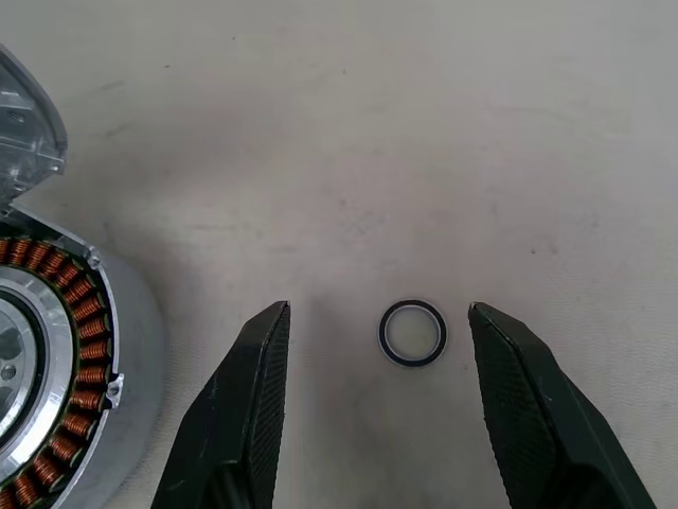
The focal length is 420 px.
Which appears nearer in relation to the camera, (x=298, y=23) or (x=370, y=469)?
(x=370, y=469)

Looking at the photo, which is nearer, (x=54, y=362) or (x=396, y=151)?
(x=54, y=362)

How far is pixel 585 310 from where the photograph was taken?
114 mm

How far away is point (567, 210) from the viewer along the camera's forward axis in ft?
0.408

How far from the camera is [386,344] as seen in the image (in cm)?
11.7

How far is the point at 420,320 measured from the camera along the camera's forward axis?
118mm

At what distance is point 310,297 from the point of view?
12.3 cm

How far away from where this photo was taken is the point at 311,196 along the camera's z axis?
135 mm

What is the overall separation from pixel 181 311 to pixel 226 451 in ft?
0.238

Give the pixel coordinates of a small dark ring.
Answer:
[412, 333]

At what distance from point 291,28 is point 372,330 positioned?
11.8 centimetres

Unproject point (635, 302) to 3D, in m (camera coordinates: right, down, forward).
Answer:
(0.082, 0.013, 0.114)

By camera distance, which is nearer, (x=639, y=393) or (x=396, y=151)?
(x=639, y=393)

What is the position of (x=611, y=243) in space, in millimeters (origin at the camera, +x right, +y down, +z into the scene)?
(79, -3, 120)

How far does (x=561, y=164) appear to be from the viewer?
129 millimetres

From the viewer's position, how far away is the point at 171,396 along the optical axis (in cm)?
11.9

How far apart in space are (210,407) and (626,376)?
10.4 centimetres

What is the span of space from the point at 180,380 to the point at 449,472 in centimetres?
7.6
